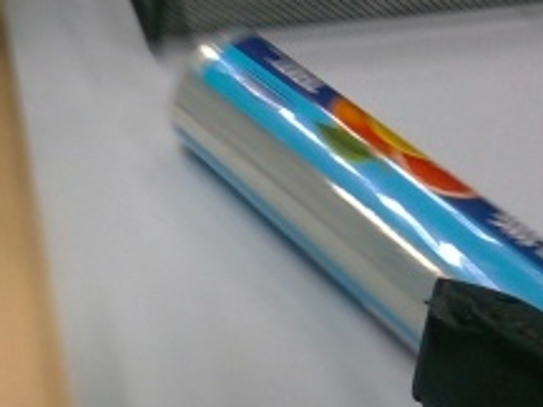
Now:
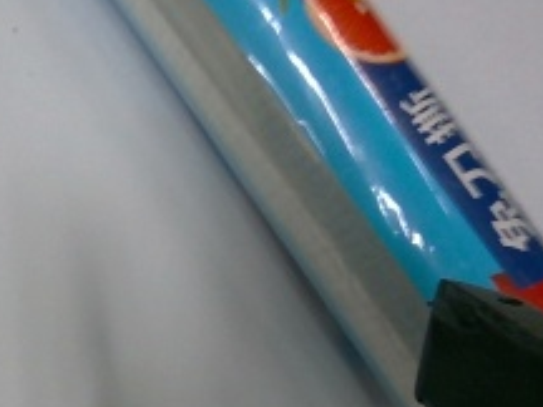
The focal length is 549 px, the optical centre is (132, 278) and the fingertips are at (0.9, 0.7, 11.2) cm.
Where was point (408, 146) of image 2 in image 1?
[501, 247]
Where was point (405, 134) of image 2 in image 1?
[493, 237]
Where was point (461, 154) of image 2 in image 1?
out of view
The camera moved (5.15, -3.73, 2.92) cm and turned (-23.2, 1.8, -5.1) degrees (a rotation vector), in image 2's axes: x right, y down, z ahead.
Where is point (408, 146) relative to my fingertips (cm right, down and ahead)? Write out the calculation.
In image 1: (501, 247)
Lens distortion: small
Corrected for the turn = (501, 247) rotated by (23.2, -1.8, 5.1) degrees = (523, 46)
Shift in x = 523 - 408 = 115 px
Pixels from centre = 523 - 132 = 391 px
Depth = (focal length × move right - pixels from centre × move ahead) / shift = (549 × 5.15 - 391 × 2.92) / 115 = (2827.35 - 1141.72) / 115 = 1685.63 / 115 = 14.7 cm
Right of the camera = (x - centre x) × depth / focal length = (408 - 132) × 14.7 / 549 = 7.4 cm
Down from the camera = (y - centre y) × depth / focal length = (146 - 278) × 14.7 / 549 = -3.5 cm
Offset = (right, down, depth) - fingertips = (7.4, -3.5, 14.7) - (0.9, 0.7, 11.2) = (6.5, -4.2, 3.5) cm
Between the fingers? no
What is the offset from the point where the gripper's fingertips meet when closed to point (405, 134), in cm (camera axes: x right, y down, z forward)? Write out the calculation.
In image 1: (493, 237)
Lens distortion: small
Corrected for the turn = (493, 237) rotated by (23.2, -1.8, 5.1) degrees = (519, 33)
Shift in x = 519 - 405 = 114 px
Pixels from centre = 519 - 132 = 387 px
Depth = (focal length × move right - pixels from centre × move ahead) / shift = (549 × 5.15 - 387 × 2.92) / 114 = (2827.35 - 1130.04) / 114 = 1697.31 / 114 = 14.9 cm
Right of the camera = (x - centre x) × depth / focal length = (405 - 132) × 14.9 / 549 = 7.4 cm
Down from the camera = (y - centre y) × depth / focal length = (134 - 278) × 14.9 / 549 = -3.9 cm
Offset = (right, down, depth) - fingertips = (7.4, -3.9, 14.9) - (0.9, 0.7, 11.2) = (6.5, -4.6, 3.7) cm
Between the fingers? no
